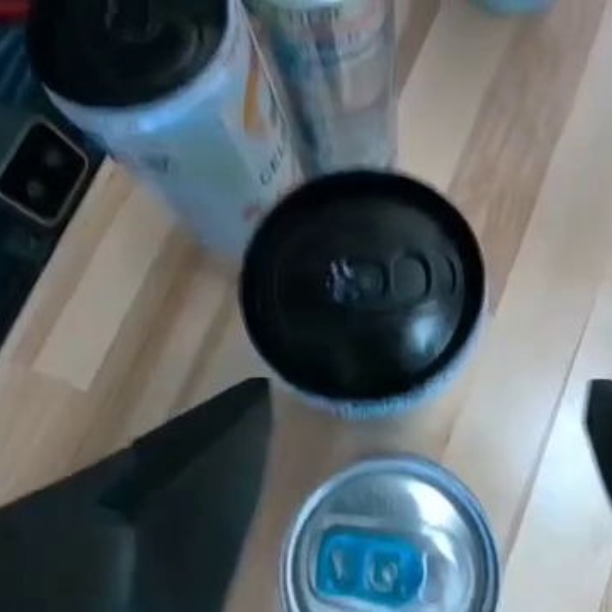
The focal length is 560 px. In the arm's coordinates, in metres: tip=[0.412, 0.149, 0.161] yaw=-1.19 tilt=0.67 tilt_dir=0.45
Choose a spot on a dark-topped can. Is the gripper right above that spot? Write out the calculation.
Dark-topped can: pixel (362, 291)
Spot straight below the gripper: (430, 407)
Error right in the image ≈ -0.014 m
Error up in the image ≈ 0.024 m
Image right, in the arm's axes = (cos(yaw), sin(yaw)) = (cos(-1.19), sin(-1.19)) = (0.372, -0.928)
Image up, in the arm's axes = (-sin(yaw), cos(yaw)) = (0.928, 0.372)
Move = error right · image right + error up · image up = -0.014 · (0.372, -0.928) + 0.024 · (0.928, 0.372) = (0.017, 0.022) m
Goal = tip + move = (0.412, 0.149) + (0.017, 0.022) = (0.429, 0.171) m
Length of the move = √(0.017² + 0.022²) = 0.028 m
Lined up (within 0.02 m)? 0.028 ≥ 0.02, so no
